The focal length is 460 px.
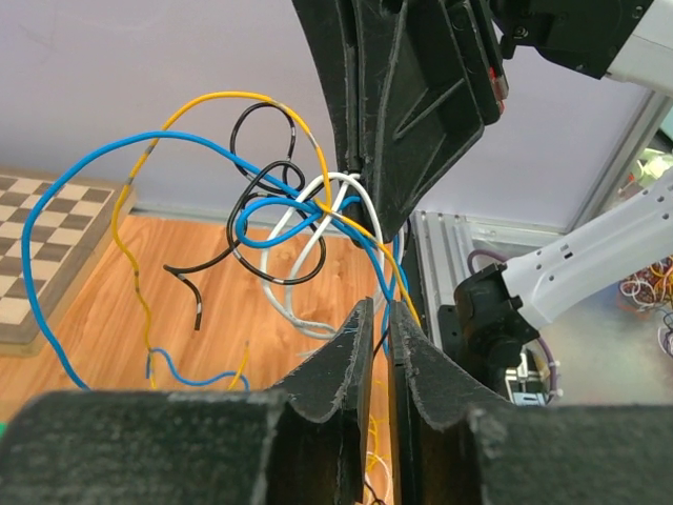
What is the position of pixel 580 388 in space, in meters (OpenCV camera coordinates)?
(0.308, 0.172, 0.540)

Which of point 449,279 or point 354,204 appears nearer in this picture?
point 354,204

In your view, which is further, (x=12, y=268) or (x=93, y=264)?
(x=93, y=264)

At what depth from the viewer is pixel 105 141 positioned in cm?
70.4

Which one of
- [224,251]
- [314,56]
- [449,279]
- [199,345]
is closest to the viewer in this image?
[314,56]

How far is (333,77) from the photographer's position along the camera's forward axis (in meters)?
0.171

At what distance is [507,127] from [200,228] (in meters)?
0.479

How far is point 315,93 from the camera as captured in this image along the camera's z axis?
636 mm

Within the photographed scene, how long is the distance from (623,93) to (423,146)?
604 millimetres

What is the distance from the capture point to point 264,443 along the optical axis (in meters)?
0.033

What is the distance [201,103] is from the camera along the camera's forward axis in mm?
660

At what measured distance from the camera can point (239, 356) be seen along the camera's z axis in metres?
0.537

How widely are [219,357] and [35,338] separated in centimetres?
18.5

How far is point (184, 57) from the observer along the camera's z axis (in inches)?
24.27

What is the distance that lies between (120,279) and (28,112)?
0.289 meters

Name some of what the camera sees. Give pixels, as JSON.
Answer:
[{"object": "wires", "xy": [288, 210]}]

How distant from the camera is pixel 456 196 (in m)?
0.753

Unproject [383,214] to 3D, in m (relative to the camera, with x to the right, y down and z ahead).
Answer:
(0.016, -0.013, 0.152)
